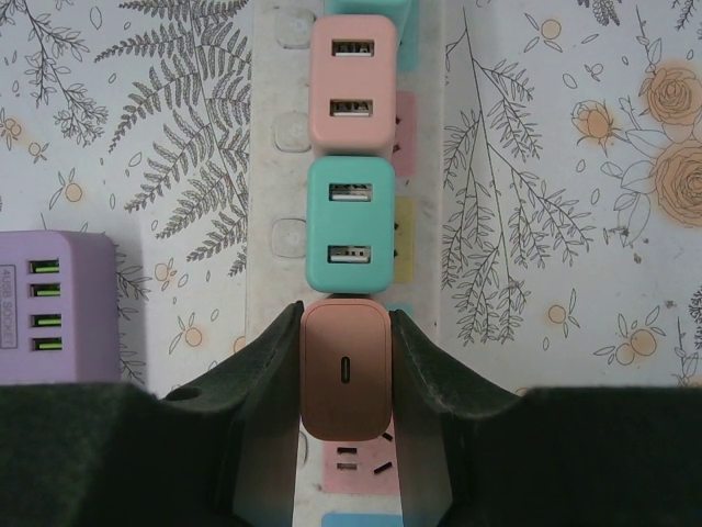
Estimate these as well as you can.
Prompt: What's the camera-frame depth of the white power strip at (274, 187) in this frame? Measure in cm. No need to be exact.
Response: About 17 cm.

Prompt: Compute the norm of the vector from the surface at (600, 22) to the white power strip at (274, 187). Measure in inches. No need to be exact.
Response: Estimated: 7 in.

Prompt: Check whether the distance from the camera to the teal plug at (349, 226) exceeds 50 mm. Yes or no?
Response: yes

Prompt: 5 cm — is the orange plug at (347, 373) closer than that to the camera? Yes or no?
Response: no

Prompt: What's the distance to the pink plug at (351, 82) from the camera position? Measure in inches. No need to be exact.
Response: Depth: 5 in.

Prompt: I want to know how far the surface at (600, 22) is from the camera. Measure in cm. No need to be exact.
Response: It's roughly 20 cm from the lens.

